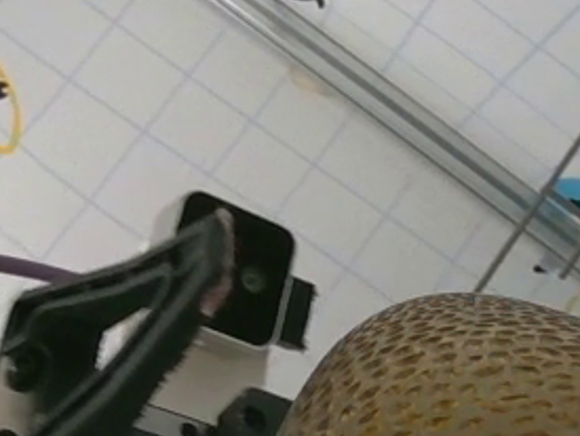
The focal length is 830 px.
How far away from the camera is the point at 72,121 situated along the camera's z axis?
31.50 inches

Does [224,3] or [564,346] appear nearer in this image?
[564,346]

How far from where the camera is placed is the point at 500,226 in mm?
847

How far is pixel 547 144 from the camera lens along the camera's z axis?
750 mm

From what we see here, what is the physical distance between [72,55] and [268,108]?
199 millimetres

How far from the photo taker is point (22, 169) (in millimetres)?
783

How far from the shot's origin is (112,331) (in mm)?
203

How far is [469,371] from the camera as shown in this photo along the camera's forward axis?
0.276 ft

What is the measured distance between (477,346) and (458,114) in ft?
2.392

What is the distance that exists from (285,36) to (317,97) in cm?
6.7

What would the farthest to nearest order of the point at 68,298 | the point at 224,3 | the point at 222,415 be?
1. the point at 224,3
2. the point at 222,415
3. the point at 68,298

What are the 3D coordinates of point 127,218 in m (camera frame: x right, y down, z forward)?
(-0.157, 0.001, 0.790)

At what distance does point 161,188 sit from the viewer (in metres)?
0.801

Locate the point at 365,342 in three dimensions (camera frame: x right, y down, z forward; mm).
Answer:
(10, 16, 109)

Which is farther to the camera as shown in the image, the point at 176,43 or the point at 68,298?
the point at 176,43

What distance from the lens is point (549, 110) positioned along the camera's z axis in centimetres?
70.8

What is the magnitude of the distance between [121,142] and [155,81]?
0.070 meters

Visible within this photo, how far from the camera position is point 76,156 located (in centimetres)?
79.4

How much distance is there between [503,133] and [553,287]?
0.568ft

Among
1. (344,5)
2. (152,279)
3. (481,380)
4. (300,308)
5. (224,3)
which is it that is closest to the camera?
(481,380)

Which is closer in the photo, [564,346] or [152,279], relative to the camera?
[564,346]

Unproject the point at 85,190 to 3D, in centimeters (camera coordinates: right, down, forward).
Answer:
(-19.8, -2.6, 78.8)

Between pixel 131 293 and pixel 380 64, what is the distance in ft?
2.204
